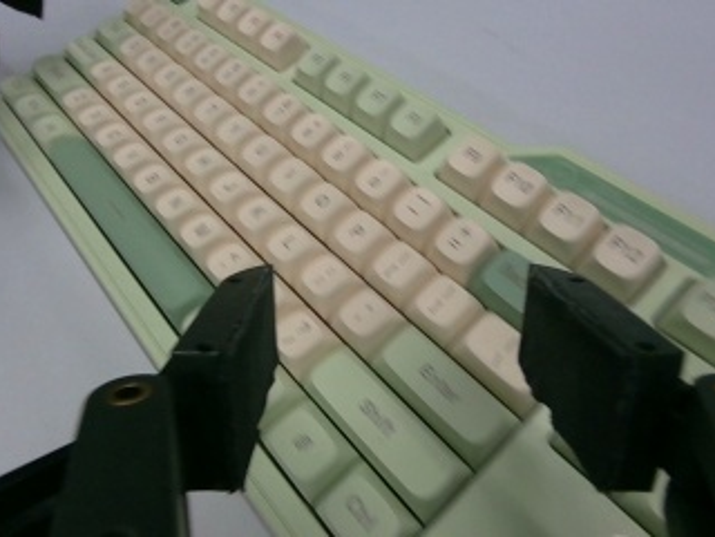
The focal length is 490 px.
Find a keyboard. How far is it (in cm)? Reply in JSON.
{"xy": [224, 151], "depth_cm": 19.9}
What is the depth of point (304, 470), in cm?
12.6
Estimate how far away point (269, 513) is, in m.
0.13
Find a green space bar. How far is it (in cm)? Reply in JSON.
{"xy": [161, 267], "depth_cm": 17.0}
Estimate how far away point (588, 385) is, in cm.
7.6
